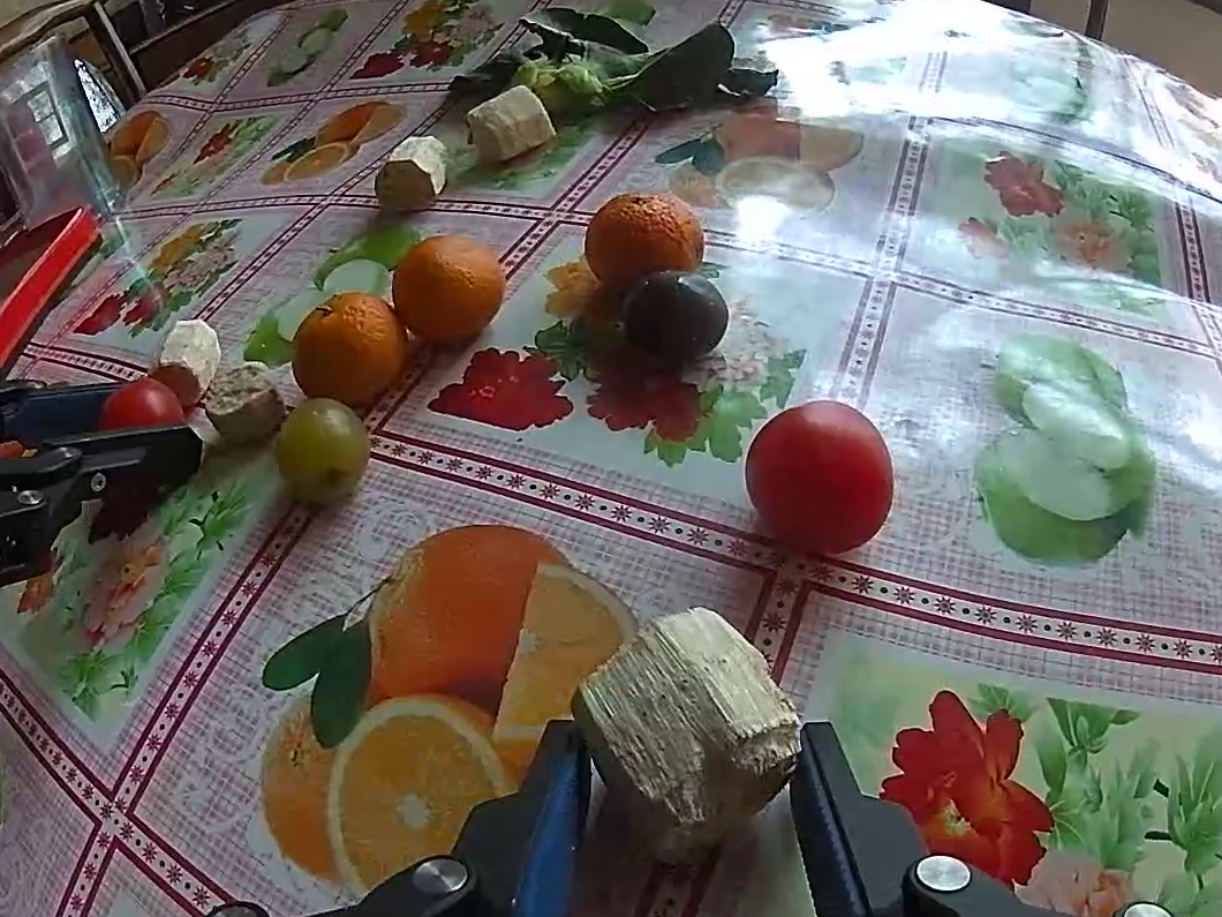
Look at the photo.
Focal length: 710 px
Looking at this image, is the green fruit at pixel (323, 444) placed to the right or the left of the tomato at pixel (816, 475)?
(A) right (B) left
(B)
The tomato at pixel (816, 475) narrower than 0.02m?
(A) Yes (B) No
(B)
